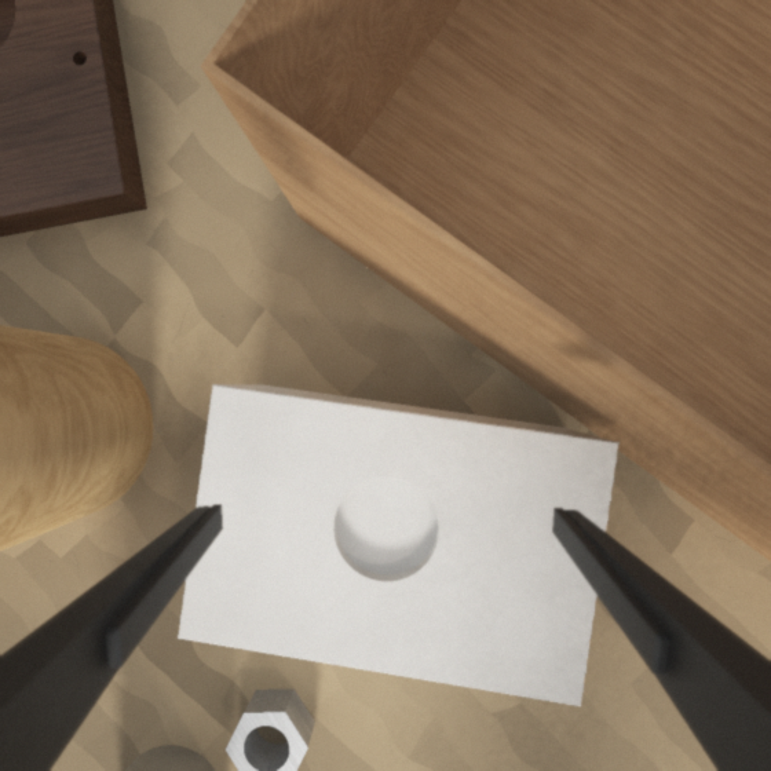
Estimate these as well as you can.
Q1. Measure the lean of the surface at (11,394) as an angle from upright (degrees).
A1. 0 degrees

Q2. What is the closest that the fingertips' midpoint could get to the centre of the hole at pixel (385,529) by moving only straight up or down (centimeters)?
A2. 2cm

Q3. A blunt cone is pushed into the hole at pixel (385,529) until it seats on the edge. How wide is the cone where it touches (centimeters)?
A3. 4cm

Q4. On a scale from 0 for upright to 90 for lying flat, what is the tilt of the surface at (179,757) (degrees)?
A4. 7 degrees

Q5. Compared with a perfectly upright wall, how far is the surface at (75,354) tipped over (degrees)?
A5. 1 degree

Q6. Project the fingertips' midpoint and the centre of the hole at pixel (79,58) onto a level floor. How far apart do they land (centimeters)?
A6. 23cm

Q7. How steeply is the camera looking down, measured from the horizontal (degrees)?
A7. 87 degrees

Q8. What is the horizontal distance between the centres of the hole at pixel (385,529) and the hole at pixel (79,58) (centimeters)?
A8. 24cm

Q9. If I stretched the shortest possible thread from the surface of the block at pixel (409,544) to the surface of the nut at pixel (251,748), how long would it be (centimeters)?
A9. 5cm

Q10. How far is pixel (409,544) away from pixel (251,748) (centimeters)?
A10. 14cm

